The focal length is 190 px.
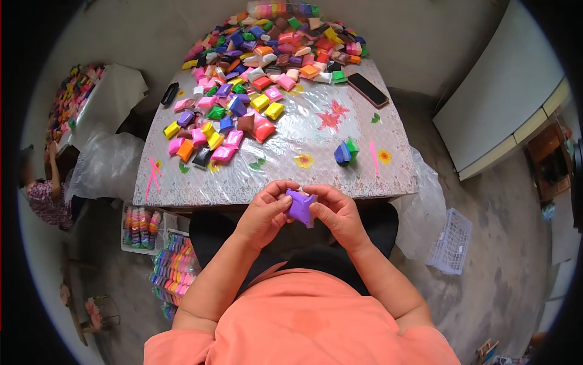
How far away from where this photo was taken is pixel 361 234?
0.971 feet

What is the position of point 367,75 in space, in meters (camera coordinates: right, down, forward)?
(0.263, -0.447, 0.632)

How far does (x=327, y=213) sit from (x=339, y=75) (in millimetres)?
547

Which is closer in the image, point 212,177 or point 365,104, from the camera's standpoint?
point 212,177

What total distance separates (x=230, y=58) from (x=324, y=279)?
746 mm

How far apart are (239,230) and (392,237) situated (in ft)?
1.526

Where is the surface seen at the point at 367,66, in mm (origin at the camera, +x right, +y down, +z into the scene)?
(281, -516, 658)

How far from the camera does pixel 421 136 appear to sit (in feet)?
5.012

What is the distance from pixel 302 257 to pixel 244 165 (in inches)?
10.96

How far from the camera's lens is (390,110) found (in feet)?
1.870

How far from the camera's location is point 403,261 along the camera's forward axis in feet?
3.461

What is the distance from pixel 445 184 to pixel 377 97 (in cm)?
128.3

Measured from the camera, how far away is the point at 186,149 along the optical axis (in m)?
0.476

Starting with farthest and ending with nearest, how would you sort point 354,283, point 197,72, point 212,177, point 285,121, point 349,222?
point 197,72 → point 285,121 → point 212,177 → point 354,283 → point 349,222

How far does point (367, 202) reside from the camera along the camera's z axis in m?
0.612

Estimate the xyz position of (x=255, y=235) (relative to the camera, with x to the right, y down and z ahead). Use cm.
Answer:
(-7.8, 8.3, 29.8)

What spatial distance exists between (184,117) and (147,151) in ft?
0.682

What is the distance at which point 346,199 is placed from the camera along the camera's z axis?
0.998 ft

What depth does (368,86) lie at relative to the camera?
0.585 metres

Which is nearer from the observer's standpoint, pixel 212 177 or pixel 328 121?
pixel 212 177

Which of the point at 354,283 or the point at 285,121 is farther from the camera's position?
the point at 285,121

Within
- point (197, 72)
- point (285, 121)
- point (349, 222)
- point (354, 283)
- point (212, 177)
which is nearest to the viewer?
point (349, 222)

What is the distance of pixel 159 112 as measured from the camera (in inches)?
21.99
